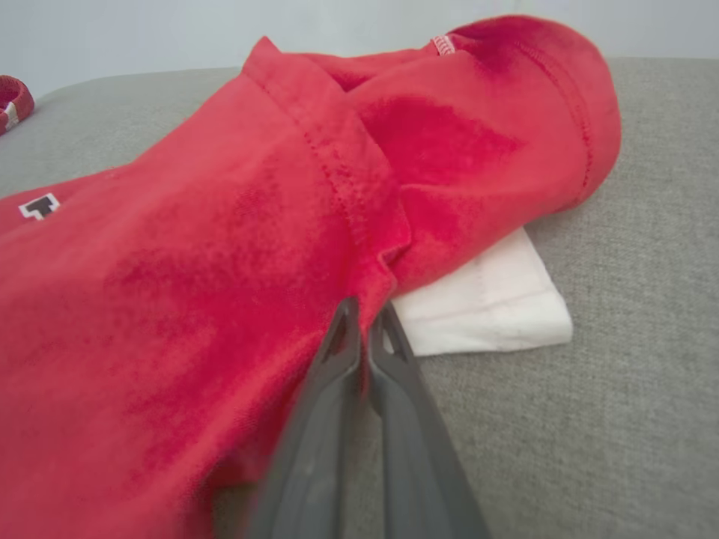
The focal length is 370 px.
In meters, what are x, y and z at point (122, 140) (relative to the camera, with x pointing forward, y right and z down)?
(0.268, -0.165, -0.090)

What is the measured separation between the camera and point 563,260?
0.113 metres

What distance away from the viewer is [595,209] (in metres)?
0.124

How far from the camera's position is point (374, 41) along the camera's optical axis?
0.438 metres

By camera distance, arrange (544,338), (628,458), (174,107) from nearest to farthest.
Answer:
(628,458) → (544,338) → (174,107)

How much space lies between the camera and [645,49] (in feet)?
1.112

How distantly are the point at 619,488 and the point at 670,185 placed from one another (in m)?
0.108

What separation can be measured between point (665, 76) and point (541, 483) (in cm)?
21.4

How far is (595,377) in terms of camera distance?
88 mm

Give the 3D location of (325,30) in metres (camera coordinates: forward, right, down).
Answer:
(0.452, -0.039, -0.281)

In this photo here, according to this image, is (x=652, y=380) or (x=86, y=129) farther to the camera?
(x=86, y=129)

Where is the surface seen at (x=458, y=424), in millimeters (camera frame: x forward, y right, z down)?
(89, 25, 40)

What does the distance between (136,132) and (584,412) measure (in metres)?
0.317

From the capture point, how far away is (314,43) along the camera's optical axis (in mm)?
466

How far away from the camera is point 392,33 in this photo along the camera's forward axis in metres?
0.425

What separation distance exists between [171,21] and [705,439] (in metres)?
0.668

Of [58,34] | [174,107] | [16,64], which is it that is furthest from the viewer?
[16,64]

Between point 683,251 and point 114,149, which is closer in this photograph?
point 683,251

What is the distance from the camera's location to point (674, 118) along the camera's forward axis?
0.493 ft

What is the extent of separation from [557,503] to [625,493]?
0.015 m

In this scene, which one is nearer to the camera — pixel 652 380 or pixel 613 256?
pixel 652 380

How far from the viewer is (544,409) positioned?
0.086 m
